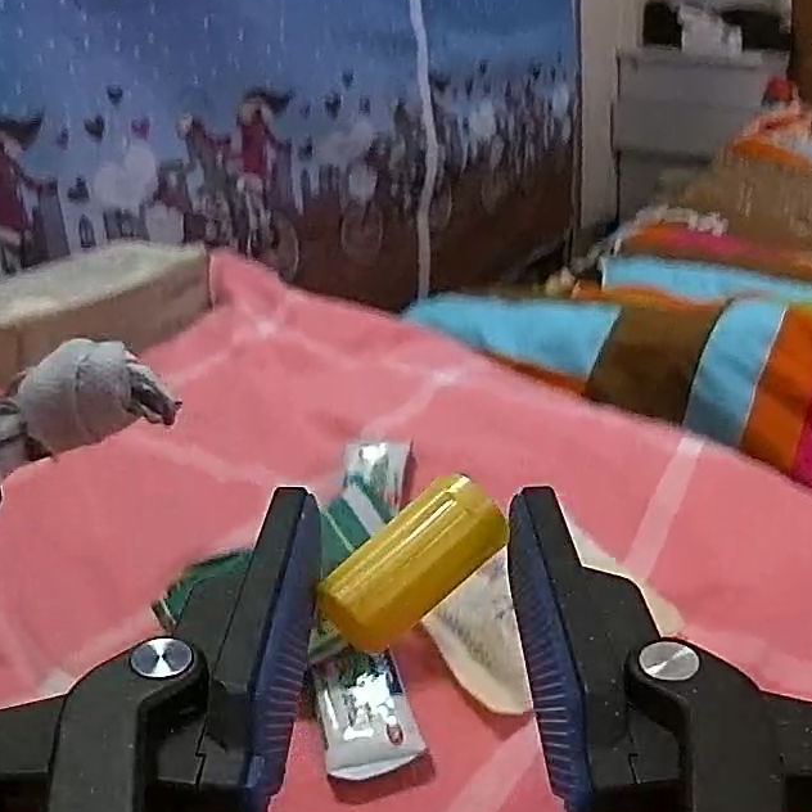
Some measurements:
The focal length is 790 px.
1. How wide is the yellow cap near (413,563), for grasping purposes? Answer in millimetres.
~14 mm.
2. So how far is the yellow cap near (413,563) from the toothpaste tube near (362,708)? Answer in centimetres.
~7.5 cm.
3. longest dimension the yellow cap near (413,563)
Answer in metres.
~0.030 m.
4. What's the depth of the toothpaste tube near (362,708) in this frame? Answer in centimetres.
~16.3 cm.
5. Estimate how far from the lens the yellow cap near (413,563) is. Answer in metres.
~0.112 m.
